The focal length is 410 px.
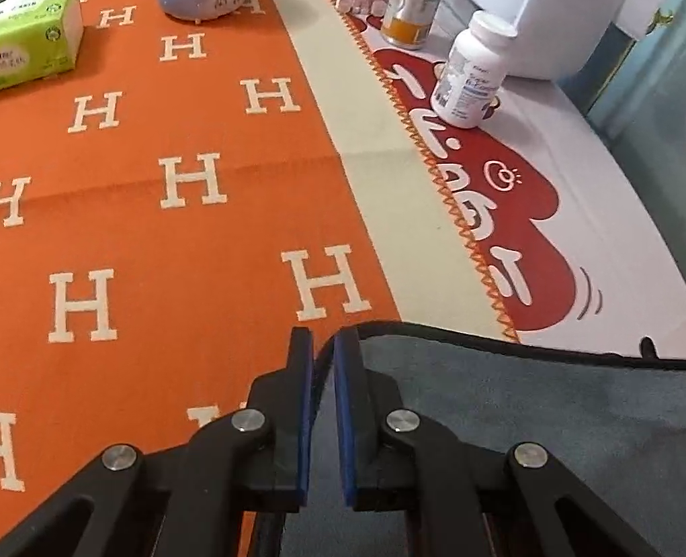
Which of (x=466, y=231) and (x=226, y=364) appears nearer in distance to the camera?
(x=226, y=364)

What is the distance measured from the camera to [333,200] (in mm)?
279

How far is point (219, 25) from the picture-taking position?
35.5cm

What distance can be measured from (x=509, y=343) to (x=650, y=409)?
14.5 cm

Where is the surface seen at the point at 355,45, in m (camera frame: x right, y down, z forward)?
(0.016, -0.237, 0.377)

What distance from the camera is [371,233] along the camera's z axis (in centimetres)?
27.2

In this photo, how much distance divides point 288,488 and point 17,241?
0.26 meters

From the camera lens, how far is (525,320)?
0.875 ft

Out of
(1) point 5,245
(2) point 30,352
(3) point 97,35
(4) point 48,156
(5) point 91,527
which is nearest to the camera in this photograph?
(5) point 91,527

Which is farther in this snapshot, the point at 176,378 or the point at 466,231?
the point at 466,231

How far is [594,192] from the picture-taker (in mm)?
352

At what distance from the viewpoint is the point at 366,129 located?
1.044ft

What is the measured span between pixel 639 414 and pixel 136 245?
0.37 m

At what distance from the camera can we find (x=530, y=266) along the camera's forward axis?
0.948 ft

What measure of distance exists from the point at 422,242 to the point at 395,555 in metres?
0.20

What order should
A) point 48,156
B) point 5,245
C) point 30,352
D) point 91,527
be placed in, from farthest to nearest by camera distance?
point 48,156
point 5,245
point 30,352
point 91,527

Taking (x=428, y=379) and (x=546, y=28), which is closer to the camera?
(x=428, y=379)

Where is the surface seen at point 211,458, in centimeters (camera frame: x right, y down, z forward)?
(-2.1, 3.1, 6.3)

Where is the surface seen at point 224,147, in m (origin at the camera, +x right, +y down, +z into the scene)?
(-0.086, -0.095, 0.281)

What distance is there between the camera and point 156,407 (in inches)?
7.69

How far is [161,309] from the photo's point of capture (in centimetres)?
22.0

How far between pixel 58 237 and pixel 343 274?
189 mm

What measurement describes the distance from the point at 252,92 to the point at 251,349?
21.7 centimetres
